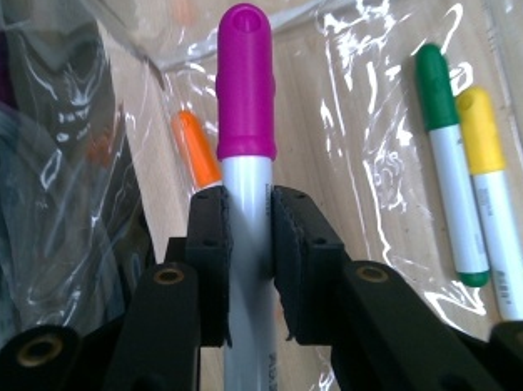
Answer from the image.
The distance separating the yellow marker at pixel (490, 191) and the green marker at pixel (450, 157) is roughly 2.7 cm.
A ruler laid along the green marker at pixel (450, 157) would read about 13.3 cm.
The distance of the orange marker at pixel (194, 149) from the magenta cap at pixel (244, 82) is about 10.8 cm.
